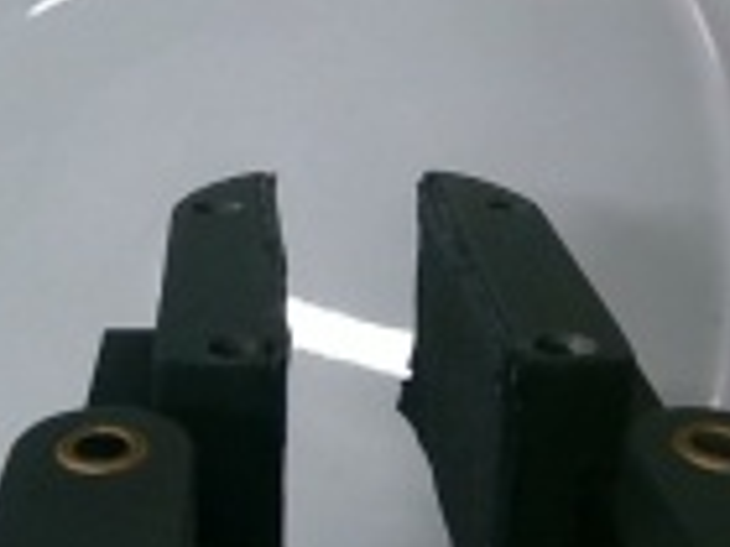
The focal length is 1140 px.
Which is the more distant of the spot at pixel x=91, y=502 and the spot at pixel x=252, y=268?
spot at pixel x=252, y=268

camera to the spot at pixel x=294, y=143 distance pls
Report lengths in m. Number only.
0.176

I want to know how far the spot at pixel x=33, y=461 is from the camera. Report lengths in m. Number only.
0.066

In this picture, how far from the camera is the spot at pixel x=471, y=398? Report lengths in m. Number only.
0.081

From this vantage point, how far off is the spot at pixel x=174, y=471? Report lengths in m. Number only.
0.066

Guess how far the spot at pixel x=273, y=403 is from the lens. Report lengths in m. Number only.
0.075

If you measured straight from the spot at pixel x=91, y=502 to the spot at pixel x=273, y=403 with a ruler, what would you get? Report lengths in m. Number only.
0.015

